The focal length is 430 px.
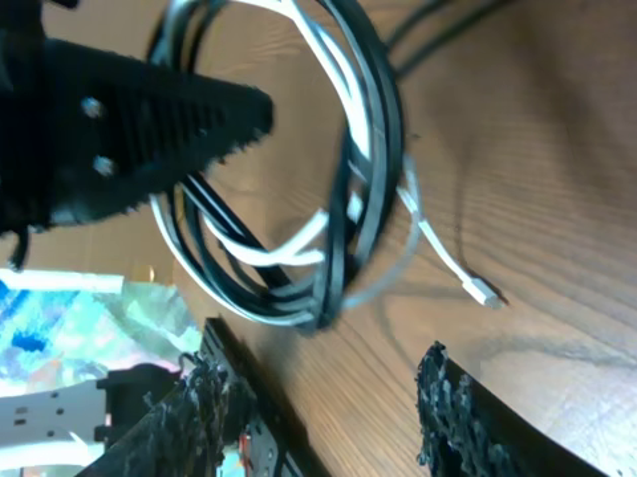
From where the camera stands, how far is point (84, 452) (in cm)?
35.9

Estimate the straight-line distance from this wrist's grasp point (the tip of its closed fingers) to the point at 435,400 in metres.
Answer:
0.029

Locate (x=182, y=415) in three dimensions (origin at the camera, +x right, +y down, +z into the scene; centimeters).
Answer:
(-2.3, 2.9, 7.1)

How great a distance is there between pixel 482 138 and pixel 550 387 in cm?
14.6

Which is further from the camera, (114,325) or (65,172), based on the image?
(114,325)

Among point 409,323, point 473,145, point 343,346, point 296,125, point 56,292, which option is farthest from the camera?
point 56,292

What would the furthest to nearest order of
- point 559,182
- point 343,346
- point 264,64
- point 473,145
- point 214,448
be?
point 264,64 → point 343,346 → point 473,145 → point 559,182 → point 214,448

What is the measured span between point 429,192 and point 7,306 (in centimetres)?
91.7

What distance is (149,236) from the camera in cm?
94.2

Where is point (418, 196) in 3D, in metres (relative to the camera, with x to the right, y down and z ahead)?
(0.072, -0.030, 0.311)

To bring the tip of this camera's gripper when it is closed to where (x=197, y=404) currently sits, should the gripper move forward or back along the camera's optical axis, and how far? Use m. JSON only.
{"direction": "back", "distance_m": 0.017}

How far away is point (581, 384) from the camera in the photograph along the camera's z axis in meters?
0.202

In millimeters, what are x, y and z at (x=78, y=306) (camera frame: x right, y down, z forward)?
(-521, 149, 919)

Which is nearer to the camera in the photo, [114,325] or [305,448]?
[305,448]

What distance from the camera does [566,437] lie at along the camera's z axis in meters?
0.206

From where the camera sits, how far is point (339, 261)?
131 mm

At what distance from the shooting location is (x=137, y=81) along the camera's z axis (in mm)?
152

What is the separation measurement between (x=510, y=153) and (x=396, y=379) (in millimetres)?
171

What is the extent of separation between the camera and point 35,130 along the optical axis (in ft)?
0.481

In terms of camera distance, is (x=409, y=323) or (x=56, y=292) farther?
(x=56, y=292)

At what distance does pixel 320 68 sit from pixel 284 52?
4.71 inches

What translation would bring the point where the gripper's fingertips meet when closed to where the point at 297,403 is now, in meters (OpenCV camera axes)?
(-0.018, 0.130, 0.332)

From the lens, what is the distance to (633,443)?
18.3cm

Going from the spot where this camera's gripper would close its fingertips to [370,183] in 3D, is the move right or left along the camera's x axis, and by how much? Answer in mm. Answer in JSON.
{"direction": "right", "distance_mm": 18}

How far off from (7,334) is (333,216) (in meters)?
0.999

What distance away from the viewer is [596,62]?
8.35 inches

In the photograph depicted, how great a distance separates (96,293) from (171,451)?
985 millimetres
